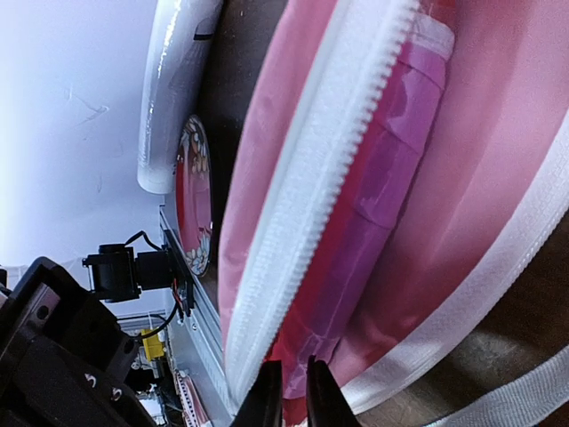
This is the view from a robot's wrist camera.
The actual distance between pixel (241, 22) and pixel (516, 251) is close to 24.2 centimetres.
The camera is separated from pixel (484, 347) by 7.2 centimetres.
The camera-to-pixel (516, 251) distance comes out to 6.4 centimetres.
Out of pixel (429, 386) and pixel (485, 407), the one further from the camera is pixel (429, 386).
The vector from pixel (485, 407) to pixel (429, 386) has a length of 2.4 centimetres.
